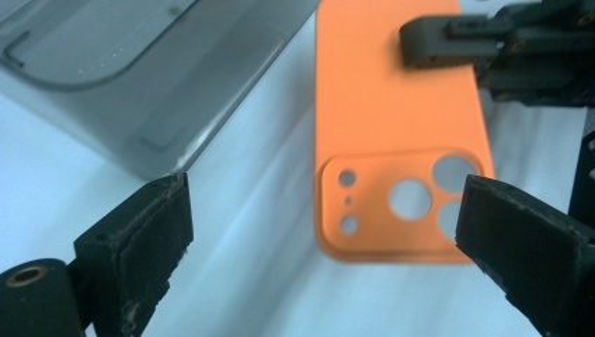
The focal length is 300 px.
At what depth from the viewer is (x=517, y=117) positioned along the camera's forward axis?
231 millimetres

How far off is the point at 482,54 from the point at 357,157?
0.233 feet

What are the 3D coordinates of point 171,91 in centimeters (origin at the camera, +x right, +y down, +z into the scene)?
(-8.2, -5.0, 20.0)

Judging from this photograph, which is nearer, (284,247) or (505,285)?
(505,285)

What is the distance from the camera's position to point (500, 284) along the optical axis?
0.249 ft

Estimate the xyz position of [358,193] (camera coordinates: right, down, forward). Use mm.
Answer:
(26, 10, 127)

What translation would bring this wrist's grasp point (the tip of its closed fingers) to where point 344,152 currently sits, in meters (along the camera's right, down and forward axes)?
(0.011, -0.013, 0.021)

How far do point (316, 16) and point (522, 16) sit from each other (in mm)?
93

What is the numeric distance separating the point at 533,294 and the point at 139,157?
189 mm

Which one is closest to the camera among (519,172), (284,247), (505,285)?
(505,285)

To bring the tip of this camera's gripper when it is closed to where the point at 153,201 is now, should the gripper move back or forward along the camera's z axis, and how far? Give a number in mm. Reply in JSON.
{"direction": "back", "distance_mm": 38}

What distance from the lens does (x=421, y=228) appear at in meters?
0.118

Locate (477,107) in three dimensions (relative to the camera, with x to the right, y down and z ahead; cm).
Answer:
(7.9, -2.6, 13.1)

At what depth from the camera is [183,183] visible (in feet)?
0.291

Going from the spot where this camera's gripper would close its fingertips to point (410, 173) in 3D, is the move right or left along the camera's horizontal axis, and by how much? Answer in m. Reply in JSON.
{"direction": "right", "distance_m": 0.037}

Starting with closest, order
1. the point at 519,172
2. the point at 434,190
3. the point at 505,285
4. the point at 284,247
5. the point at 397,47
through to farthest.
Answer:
the point at 505,285 < the point at 434,190 < the point at 397,47 < the point at 284,247 < the point at 519,172

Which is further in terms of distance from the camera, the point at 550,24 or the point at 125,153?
the point at 125,153

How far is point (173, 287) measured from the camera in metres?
0.162

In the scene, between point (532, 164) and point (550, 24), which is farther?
point (532, 164)

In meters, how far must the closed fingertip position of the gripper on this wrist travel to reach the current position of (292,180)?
0.079

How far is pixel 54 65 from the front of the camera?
0.197 meters

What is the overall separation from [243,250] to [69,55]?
17.4 centimetres

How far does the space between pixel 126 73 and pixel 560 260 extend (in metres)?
0.232

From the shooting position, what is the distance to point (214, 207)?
0.179 metres

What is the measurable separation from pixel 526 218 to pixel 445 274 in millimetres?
132

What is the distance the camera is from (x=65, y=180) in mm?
173

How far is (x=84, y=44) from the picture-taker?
0.205 metres
